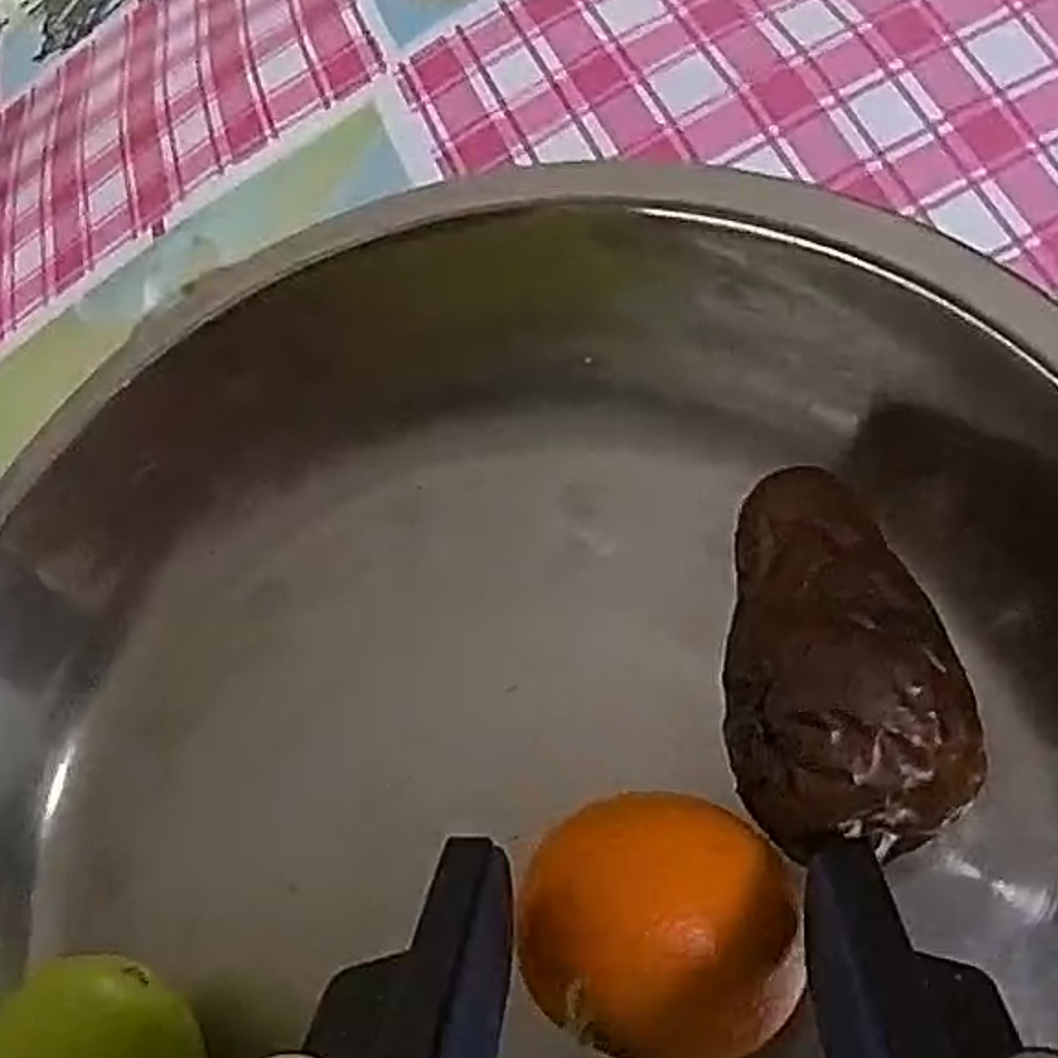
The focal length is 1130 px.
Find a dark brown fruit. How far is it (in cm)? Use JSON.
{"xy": [851, 709], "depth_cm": 12.3}
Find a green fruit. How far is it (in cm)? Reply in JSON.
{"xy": [83, 1057], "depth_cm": 13.7}
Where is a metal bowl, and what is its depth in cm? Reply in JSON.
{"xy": [370, 567], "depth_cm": 18.5}
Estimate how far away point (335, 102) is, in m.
0.219
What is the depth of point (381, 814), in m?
0.171
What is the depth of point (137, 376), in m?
0.175
